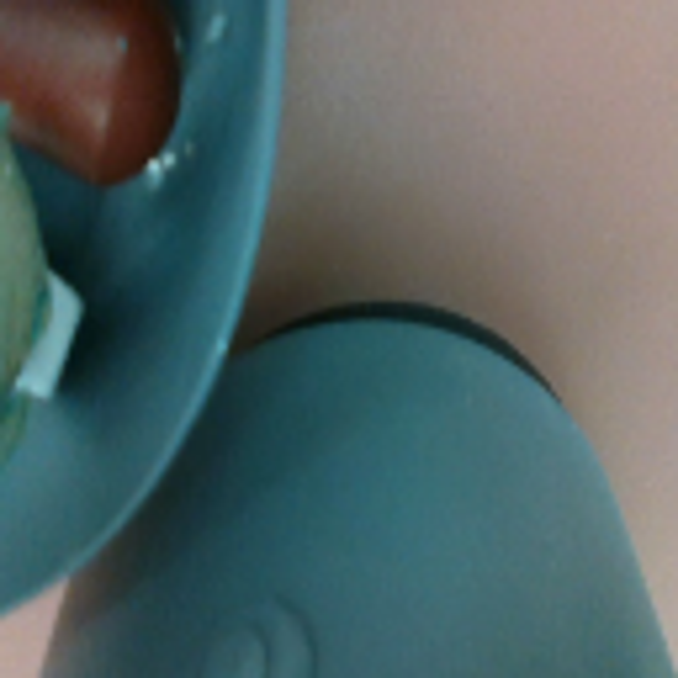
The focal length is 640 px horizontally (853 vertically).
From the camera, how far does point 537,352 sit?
0.108 metres

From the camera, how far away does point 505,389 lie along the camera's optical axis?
0.312 ft

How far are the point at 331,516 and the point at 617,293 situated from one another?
0.185 feet

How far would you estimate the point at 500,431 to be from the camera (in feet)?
0.292

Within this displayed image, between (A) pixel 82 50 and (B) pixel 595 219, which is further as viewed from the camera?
(B) pixel 595 219

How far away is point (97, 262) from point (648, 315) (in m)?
0.086

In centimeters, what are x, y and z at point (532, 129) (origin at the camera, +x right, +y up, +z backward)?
(2.8, 2.3, -9.3)

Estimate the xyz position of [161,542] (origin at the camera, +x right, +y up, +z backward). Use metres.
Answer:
(-0.023, -0.019, -0.085)

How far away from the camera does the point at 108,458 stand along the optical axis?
78 mm

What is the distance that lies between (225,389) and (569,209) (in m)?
0.055

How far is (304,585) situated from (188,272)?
3.1cm

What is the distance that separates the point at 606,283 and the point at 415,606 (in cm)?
5.5

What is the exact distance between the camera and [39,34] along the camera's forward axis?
67 millimetres

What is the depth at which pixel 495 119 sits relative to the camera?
0.092 meters

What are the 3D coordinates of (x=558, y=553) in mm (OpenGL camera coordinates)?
(28, -19, -81)

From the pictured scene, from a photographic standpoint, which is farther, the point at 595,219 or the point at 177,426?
the point at 595,219

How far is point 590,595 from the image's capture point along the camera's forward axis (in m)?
0.080

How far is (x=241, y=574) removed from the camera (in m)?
0.077

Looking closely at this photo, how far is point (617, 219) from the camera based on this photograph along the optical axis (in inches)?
3.88

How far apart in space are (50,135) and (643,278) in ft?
0.283
